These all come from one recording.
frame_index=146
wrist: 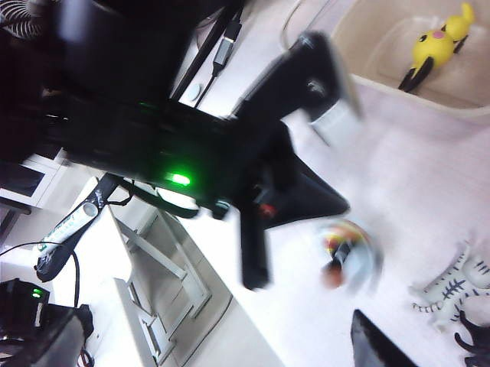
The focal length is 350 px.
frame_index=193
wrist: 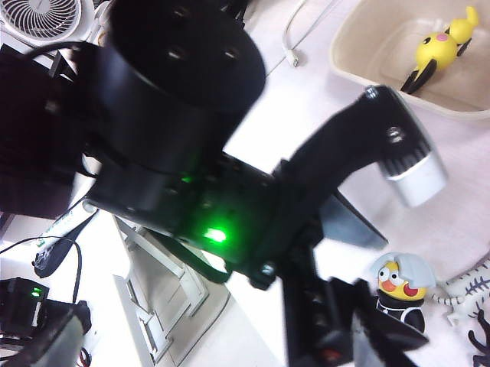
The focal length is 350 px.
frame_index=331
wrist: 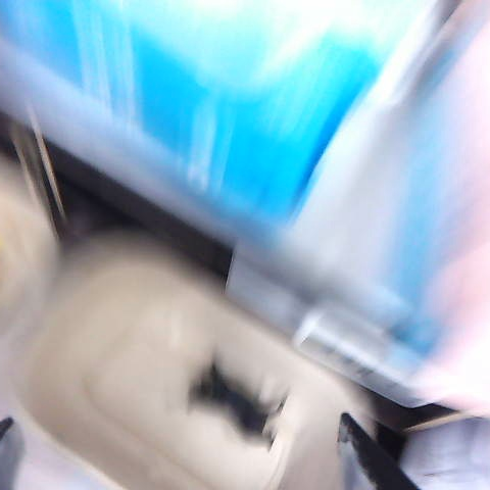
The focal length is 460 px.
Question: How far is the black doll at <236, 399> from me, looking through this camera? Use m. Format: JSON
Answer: {"result_m": 0.285}

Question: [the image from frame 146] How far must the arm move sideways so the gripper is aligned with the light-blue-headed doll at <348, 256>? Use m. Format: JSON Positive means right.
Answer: {"right_m": 0.090}

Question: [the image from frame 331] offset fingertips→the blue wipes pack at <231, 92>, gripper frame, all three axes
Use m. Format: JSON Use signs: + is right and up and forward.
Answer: {"right_m": 0.008, "up_m": 0.036, "forward_m": 0.130}

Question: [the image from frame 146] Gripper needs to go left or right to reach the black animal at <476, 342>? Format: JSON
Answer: {"result": "right"}

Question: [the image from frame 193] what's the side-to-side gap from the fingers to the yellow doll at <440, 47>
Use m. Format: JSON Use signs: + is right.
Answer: {"right_m": 0.158}

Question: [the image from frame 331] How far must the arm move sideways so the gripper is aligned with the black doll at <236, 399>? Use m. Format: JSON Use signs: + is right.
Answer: {"right_m": 0.012}

